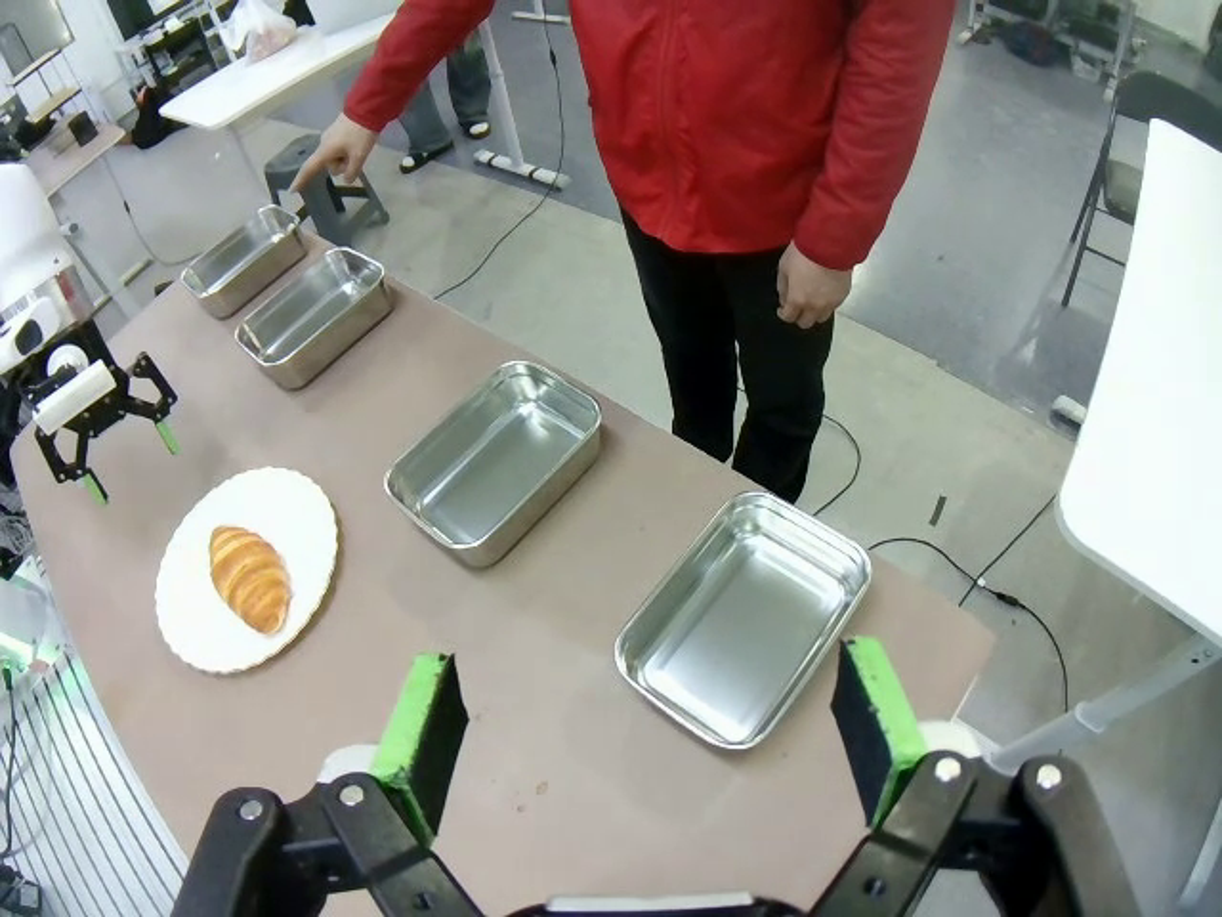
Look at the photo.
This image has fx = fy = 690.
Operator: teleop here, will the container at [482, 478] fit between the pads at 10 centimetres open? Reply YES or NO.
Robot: NO
